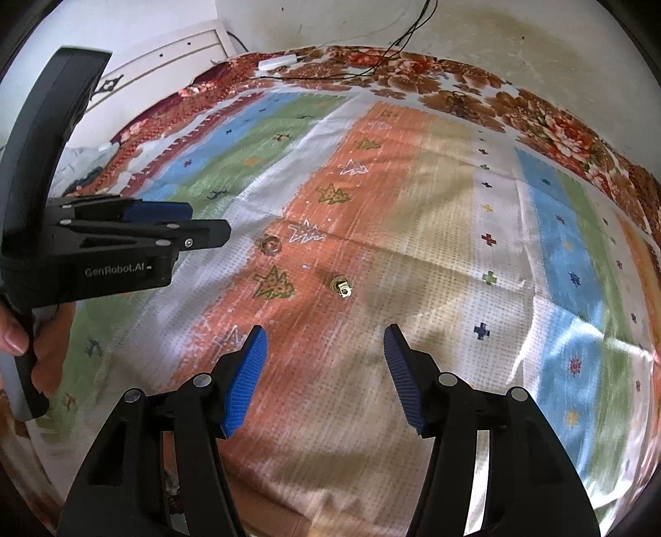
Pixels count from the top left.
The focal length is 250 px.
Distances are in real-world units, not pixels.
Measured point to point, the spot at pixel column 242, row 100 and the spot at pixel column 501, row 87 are 75.4cm apart.
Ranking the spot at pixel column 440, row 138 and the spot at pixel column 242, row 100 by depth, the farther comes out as the spot at pixel column 242, row 100.
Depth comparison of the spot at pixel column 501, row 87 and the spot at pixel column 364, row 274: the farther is the spot at pixel column 501, row 87.
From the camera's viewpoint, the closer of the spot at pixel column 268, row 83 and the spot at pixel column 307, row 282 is the spot at pixel column 307, row 282.
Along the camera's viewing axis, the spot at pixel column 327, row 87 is 53.4cm out.
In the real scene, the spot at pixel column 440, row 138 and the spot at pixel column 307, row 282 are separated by 35.4cm, point to point.
